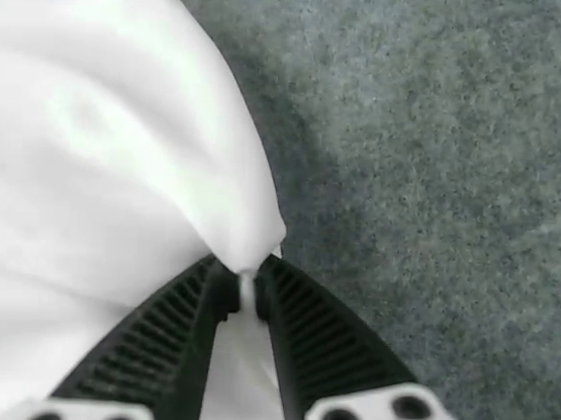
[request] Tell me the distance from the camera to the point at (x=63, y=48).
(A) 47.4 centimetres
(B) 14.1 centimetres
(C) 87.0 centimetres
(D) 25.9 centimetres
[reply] (B) 14.1 centimetres
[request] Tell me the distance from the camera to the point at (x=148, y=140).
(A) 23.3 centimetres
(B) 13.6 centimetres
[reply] (B) 13.6 centimetres
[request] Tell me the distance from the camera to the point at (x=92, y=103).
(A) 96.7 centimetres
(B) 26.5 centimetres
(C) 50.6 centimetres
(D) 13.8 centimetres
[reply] (D) 13.8 centimetres
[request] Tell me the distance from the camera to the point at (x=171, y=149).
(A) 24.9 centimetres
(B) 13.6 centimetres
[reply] (B) 13.6 centimetres
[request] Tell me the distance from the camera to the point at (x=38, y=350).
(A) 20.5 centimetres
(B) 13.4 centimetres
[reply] (B) 13.4 centimetres
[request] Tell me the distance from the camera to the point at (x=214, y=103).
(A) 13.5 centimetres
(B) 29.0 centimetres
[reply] (A) 13.5 centimetres
